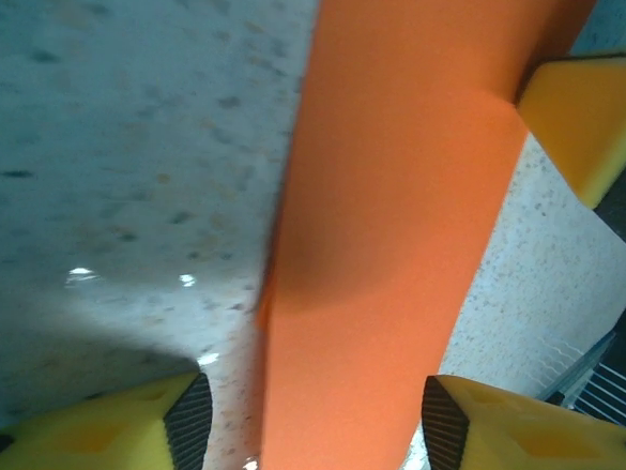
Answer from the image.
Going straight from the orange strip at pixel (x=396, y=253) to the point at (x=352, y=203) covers 29 mm.
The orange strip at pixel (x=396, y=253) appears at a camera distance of 120 mm.
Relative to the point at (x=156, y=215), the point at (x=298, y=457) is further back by 71 mm.
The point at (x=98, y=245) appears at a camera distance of 64 mm.
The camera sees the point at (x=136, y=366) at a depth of 79 mm.
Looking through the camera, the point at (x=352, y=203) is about 98 mm away.
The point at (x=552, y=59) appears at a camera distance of 120 mm.
